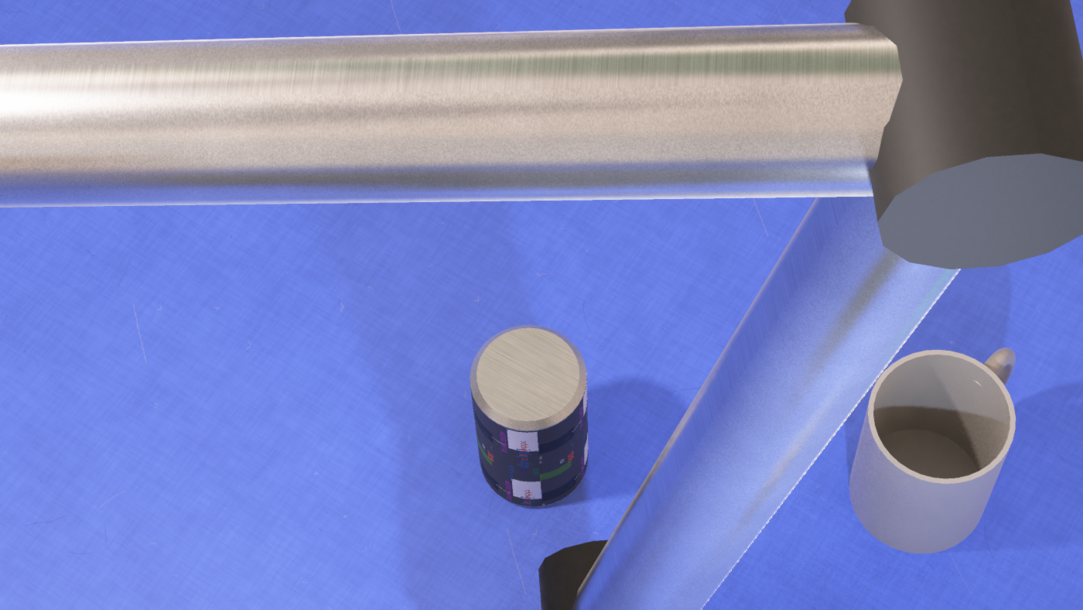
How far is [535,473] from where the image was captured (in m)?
1.293

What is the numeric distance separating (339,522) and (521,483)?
0.119 meters

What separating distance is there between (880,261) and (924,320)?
656 millimetres

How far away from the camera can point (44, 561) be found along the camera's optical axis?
4.385ft

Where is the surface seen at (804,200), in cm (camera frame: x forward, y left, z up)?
(143.6, -17.0, 6.7)

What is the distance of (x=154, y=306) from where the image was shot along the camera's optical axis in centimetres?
141.3

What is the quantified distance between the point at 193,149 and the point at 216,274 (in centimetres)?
69.9

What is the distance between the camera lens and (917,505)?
4.136 ft

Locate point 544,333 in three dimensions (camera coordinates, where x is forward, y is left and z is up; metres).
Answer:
(1.261, -0.002, -0.016)

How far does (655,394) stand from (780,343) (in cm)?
55.4

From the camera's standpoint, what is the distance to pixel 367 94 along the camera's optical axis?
718 millimetres

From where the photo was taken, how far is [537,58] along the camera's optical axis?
714mm

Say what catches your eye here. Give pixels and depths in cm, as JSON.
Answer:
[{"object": "can", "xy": [531, 414], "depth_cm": 123.9}]

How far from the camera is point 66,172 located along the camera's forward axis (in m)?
0.742

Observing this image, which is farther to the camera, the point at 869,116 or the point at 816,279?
the point at 816,279

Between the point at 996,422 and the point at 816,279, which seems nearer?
the point at 816,279

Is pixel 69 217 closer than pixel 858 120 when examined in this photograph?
No

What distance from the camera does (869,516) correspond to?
1314 millimetres
